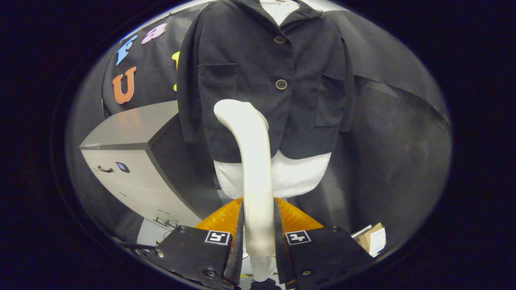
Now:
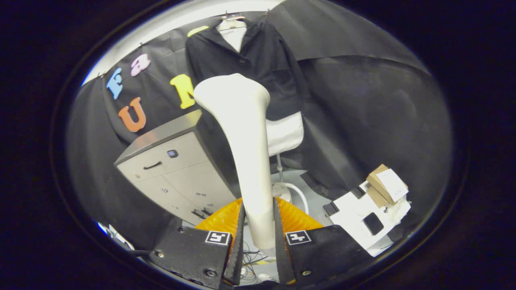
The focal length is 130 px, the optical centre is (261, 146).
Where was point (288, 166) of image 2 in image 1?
hidden
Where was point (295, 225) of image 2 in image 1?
on the gripper
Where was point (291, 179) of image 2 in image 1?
hidden
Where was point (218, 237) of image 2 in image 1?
on the gripper
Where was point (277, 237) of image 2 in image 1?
on the gripper
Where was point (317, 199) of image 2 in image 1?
hidden
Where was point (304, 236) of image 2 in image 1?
on the gripper
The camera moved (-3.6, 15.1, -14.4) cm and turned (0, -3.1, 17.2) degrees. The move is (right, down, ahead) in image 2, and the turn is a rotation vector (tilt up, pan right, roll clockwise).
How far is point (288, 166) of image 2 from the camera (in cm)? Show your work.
Match in image 1: hidden, so can't triangulate
Estimated depth: about 122.1 cm
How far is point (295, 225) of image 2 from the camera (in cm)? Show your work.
Match in image 1: it moves with the camera, so can't triangulate
Estimated depth: about 8.2 cm
